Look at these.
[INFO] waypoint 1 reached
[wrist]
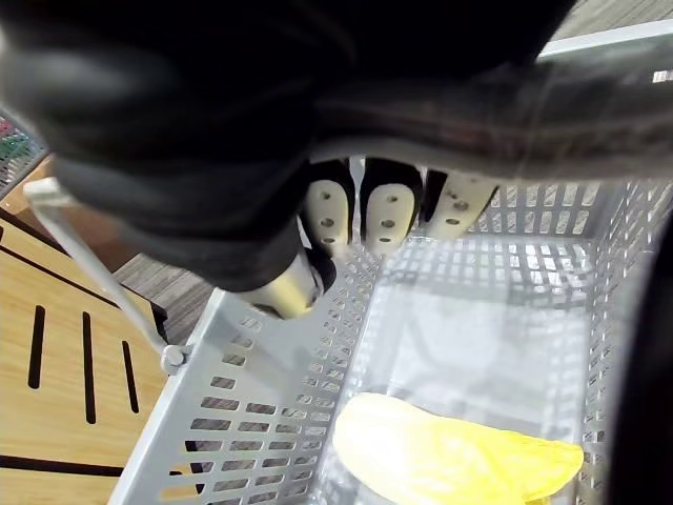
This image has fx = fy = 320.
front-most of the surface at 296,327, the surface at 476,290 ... the surface at 296,327
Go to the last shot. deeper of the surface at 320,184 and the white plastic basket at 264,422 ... the white plastic basket at 264,422
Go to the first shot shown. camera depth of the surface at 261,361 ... 22.5 cm
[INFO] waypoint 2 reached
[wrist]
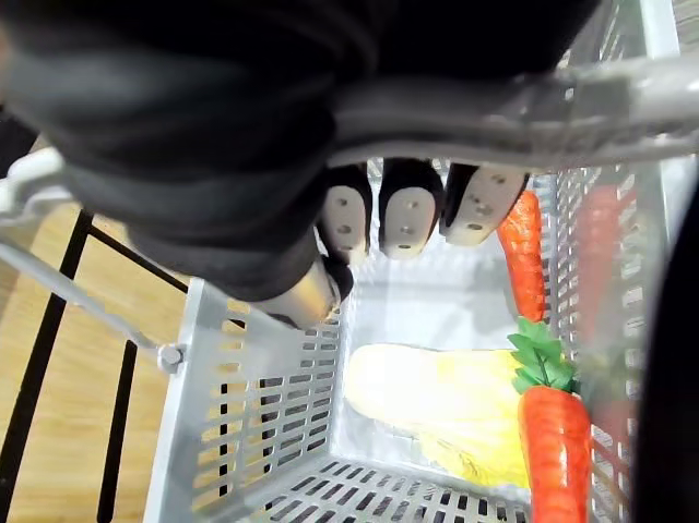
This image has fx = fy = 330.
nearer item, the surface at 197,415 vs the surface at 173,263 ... the surface at 173,263
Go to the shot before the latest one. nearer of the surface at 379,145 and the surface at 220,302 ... the surface at 379,145
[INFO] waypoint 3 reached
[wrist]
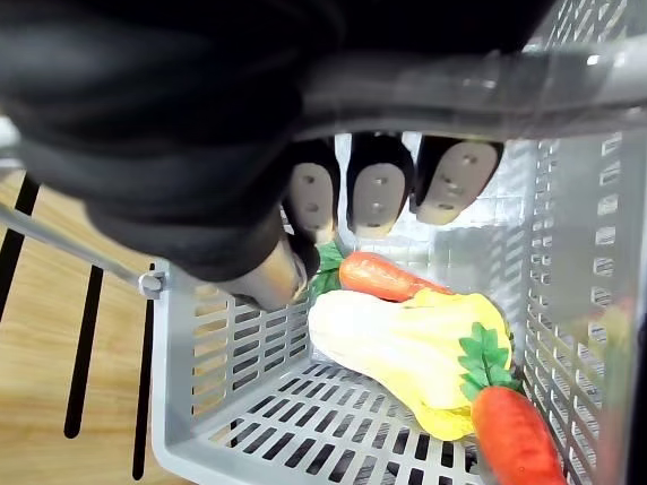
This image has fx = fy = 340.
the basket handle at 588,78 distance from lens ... 5.5 cm
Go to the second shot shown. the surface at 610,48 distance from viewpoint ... 14.9 cm
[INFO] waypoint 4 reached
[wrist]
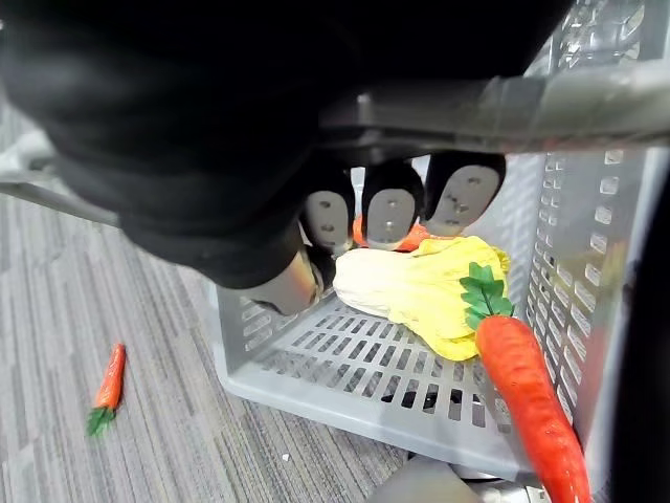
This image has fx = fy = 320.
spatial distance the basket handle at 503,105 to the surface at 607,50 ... 17.8 cm
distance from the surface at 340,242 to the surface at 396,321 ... 24.7 cm
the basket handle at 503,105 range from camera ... 5.7 cm
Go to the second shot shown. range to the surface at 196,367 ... 19.8 cm
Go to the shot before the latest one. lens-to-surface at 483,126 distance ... 6.3 cm
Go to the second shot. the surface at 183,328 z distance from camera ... 19.6 cm
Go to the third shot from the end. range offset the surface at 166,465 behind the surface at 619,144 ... 13.1 cm
